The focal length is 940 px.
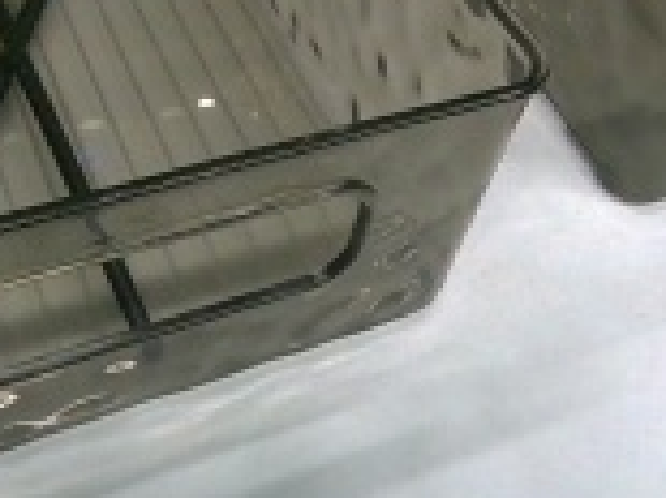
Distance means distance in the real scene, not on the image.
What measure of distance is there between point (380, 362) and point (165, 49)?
0.363 ft

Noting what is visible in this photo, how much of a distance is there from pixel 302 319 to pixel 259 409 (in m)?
0.023

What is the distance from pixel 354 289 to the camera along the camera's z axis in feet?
0.656

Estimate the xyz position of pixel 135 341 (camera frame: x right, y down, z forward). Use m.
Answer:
(-0.037, 0.017, 0.176)

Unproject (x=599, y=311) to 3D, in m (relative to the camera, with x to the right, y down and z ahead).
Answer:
(0.066, 0.015, 0.235)

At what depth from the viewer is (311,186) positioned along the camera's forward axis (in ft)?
0.520

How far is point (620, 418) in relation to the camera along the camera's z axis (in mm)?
219

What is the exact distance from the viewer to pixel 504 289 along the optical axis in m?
0.235

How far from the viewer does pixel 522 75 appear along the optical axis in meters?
0.174

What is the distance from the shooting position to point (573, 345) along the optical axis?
229 millimetres

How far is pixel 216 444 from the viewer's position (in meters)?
0.200

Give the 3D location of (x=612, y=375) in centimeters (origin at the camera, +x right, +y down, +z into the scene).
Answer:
(6.6, 3.0, 22.5)

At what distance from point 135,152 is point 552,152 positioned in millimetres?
116

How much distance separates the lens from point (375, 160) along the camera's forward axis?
0.161m

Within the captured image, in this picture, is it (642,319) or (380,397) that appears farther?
(642,319)

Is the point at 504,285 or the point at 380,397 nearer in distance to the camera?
the point at 380,397

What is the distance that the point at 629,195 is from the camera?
0.254 meters

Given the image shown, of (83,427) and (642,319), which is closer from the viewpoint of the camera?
(83,427)

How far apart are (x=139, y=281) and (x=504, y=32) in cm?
10.1

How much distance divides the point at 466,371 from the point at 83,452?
8.7 cm

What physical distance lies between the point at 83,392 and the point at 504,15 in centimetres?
11.0
